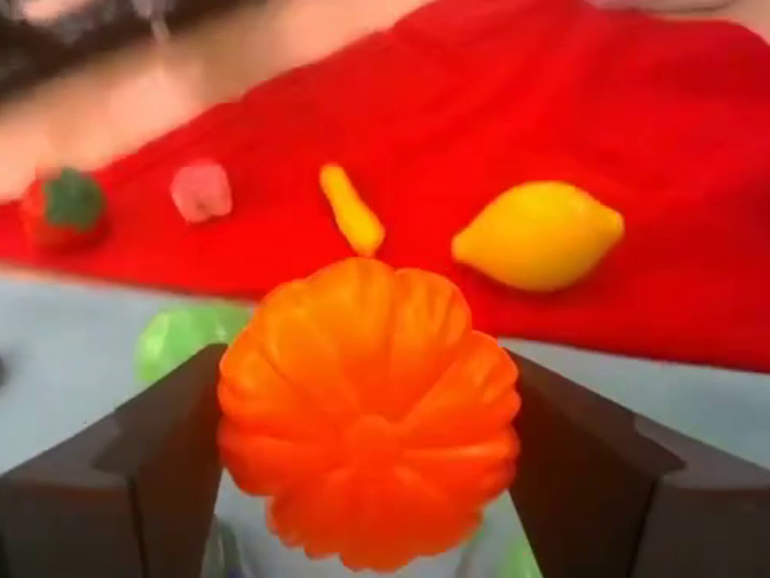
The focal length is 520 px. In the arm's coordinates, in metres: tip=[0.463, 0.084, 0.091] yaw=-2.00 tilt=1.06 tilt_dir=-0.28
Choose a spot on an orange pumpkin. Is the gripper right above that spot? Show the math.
Orange pumpkin: at (364, 408)
Where the gripper would land: (369, 377)
Gap right in the picture ≈ 0.003 m
Gap up in the picture ≈ -0.018 m
Picture right, in the arm's axes = (cos(yaw), sin(yaw)) = (cos(-2.00), sin(-2.00)) = (-0.416, -0.909)
Picture up, in the arm's axes = (-sin(yaw), cos(yaw)) = (0.909, -0.416)
Move = gap right · picture right + gap up · picture up = 0.003 · (-0.416, -0.909) + (-0.018) · (0.909, -0.416) = (-0.018, 0.005) m
New position = tip + move = (0.463, 0.084) + (-0.018, 0.005) = (0.445, 0.089) m
Length of the move = √((-0.018)² + 0.005²) = 0.019 m
Lined up (within 0.02 m)? 0.019 < 0.02, so yes
